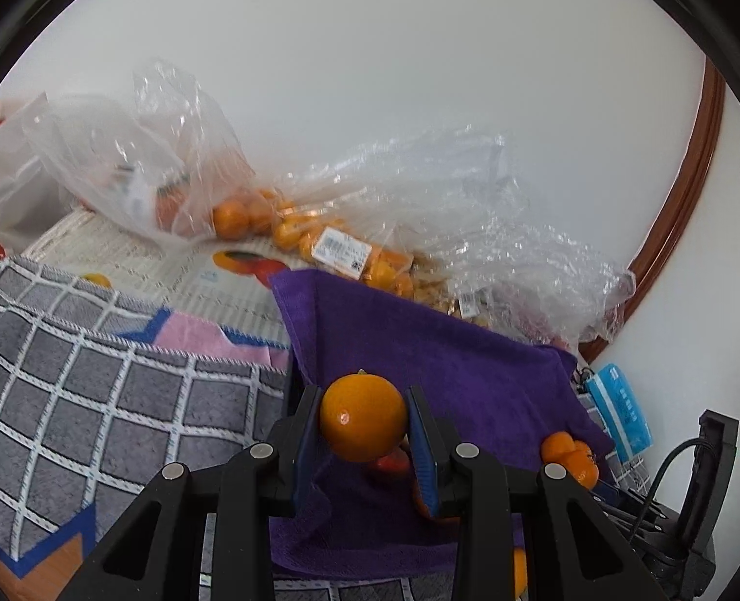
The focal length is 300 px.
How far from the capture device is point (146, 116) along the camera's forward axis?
0.411 feet

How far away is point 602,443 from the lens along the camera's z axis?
222mm

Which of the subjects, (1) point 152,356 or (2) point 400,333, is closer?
(1) point 152,356

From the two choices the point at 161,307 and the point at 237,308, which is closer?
the point at 161,307

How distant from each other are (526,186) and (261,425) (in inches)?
17.81

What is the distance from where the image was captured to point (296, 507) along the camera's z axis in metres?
0.061

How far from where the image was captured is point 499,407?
25.4 cm

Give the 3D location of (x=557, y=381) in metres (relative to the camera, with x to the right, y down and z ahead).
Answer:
(0.232, 0.096, 0.305)

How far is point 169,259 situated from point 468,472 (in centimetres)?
26.3

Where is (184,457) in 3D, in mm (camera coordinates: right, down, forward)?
(-92, 76, 111)

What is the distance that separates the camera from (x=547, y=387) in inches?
12.06

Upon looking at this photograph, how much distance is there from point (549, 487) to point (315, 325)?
0.165 m

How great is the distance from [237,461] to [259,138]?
0.359 metres

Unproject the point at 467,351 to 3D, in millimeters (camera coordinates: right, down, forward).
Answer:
(100, 52, 292)

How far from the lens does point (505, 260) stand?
32.5 centimetres

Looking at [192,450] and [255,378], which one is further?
[255,378]

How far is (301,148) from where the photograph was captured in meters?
0.326

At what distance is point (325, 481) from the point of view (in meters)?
0.133

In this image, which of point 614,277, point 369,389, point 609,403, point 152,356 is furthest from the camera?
point 609,403

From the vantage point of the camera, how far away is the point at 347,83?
28.6 cm

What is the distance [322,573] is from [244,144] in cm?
40.1

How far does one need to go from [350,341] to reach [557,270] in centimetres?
25.8

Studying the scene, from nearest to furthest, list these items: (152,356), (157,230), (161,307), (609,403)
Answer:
(152,356) → (161,307) → (157,230) → (609,403)
